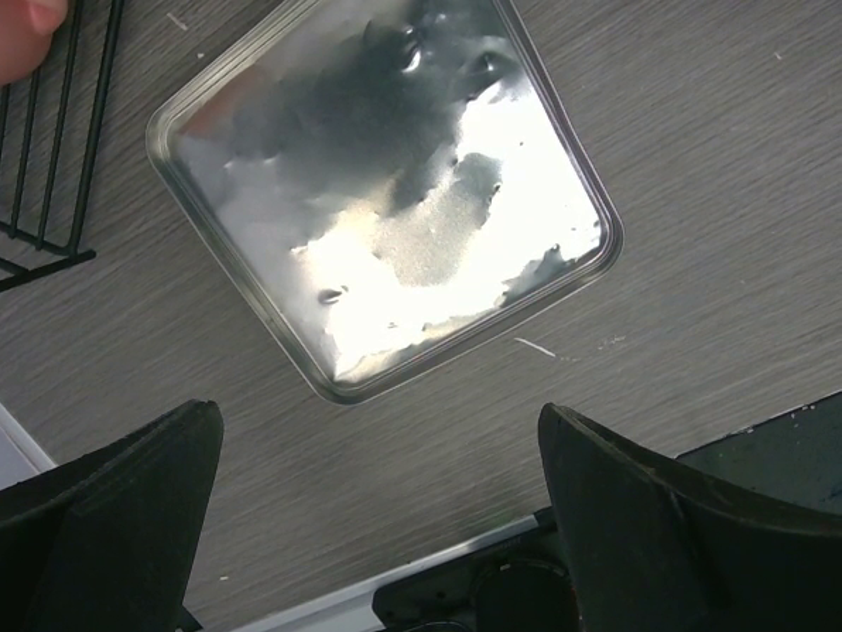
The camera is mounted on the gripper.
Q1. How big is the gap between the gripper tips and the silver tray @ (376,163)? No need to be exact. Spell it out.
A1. seventeen centimetres

